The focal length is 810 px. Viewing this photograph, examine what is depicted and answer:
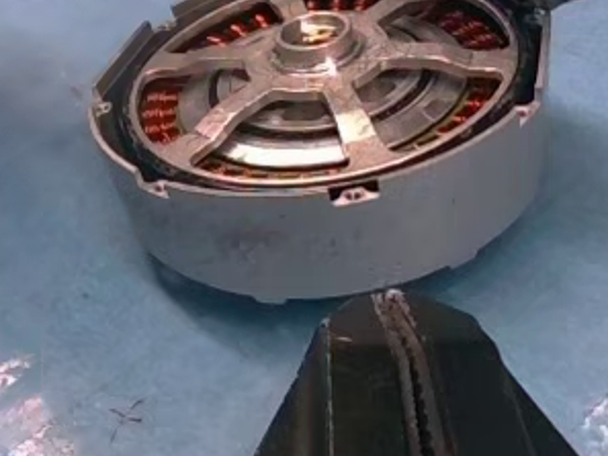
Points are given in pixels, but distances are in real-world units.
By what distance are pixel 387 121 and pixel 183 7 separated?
0.224 ft

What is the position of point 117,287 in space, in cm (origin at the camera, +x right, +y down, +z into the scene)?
(-4.0, 1.3, 17.3)

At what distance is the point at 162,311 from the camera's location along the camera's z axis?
6.49 inches

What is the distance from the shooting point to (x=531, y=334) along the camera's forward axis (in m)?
0.147

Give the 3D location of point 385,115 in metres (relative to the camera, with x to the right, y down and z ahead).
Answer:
(0.015, -0.021, 0.151)

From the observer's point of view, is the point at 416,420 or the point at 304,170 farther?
the point at 304,170

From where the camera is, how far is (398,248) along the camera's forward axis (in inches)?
5.56

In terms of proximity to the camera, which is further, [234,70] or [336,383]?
[234,70]

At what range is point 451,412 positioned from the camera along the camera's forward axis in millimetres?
73

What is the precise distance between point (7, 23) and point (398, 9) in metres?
0.177

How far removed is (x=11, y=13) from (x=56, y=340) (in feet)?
0.590

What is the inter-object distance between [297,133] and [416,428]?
0.088 m

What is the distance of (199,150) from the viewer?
15.0 cm

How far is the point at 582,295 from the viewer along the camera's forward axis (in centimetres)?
15.1

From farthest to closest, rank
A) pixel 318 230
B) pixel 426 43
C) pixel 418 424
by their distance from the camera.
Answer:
1. pixel 426 43
2. pixel 318 230
3. pixel 418 424

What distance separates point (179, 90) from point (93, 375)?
0.062 metres

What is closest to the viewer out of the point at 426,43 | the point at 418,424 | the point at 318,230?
the point at 418,424

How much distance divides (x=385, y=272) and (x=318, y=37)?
52 mm

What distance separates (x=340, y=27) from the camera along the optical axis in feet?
0.538

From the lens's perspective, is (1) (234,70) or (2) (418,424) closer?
(2) (418,424)

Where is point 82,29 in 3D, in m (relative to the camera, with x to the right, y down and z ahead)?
(-0.076, -0.069, 0.278)

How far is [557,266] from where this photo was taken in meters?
0.158

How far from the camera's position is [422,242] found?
0.467 feet
